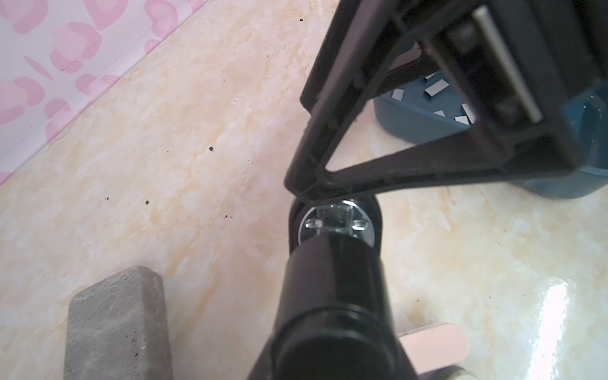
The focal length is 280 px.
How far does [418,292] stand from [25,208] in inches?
18.51

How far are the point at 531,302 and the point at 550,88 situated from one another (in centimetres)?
23.6

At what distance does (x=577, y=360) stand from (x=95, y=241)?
1.496 ft

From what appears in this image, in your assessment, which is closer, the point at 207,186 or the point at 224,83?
the point at 207,186

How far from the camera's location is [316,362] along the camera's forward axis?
2.14 inches

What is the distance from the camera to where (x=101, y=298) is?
265 mm

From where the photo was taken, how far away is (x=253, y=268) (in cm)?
28.0

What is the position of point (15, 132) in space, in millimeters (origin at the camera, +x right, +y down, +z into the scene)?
(-403, -77, 430)

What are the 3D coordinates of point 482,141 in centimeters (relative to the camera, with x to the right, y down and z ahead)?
(4.9, -1.2, 7.1)

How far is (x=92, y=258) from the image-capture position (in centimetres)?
32.9

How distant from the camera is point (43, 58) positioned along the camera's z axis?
0.416m

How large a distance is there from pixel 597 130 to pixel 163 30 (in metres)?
0.647

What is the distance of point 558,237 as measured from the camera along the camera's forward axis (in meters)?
0.225

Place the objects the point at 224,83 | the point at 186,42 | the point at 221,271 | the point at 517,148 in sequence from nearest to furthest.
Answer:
the point at 517,148, the point at 221,271, the point at 224,83, the point at 186,42

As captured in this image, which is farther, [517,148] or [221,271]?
[221,271]

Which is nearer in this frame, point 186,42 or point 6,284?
point 6,284

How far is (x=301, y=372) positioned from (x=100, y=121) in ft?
1.607

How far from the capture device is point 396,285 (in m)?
0.243

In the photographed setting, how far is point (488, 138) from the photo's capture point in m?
0.069

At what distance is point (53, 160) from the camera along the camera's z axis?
1.358ft

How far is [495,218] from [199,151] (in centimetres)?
33.4

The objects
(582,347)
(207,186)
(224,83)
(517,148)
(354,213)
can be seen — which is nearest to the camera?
(517,148)

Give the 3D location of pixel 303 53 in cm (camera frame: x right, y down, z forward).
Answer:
(0.0, -18.6, 39.8)
